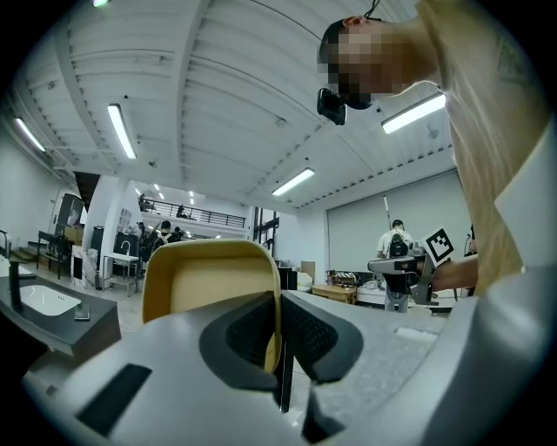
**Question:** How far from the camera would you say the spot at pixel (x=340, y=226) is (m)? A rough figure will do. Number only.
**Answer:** 4.24

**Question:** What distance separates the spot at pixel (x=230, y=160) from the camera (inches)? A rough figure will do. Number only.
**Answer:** 112

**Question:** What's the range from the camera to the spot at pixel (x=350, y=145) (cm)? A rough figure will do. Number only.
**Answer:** 223

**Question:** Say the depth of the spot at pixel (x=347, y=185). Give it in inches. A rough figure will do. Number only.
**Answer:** 148

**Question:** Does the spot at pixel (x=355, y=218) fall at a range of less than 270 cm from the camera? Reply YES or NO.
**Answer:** NO

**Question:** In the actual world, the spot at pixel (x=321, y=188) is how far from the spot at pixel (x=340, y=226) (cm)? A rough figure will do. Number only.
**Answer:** 144

